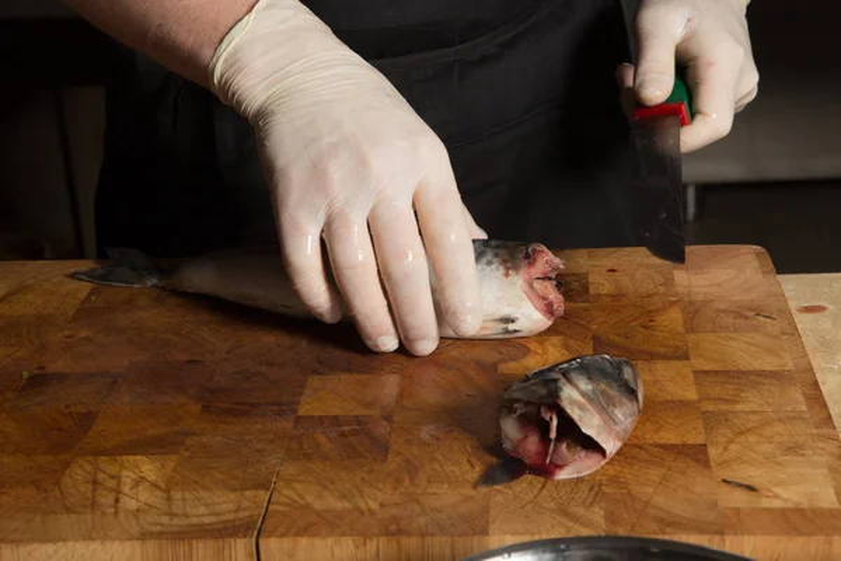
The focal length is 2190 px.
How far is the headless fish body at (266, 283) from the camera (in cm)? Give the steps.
Opposite edges: (70, 274), (559, 274)
Real size ≈ 24.9 cm
Apparent size = 559 − 70 = 489 px
Distance = focal length × real size ÷ apparent size = 2190 × 24.9 ÷ 489 = 111.5 cm
